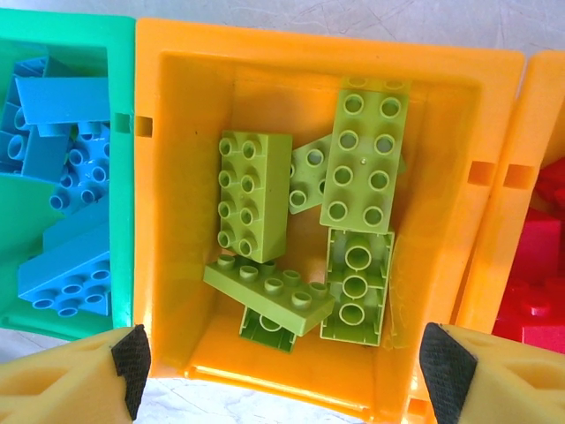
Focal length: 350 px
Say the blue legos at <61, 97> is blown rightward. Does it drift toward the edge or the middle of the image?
The middle.
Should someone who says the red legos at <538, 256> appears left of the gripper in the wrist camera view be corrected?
Yes.
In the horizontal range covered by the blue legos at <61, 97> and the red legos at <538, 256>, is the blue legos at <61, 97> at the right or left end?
Left.
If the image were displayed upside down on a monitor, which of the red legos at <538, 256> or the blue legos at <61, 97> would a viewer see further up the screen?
The red legos.
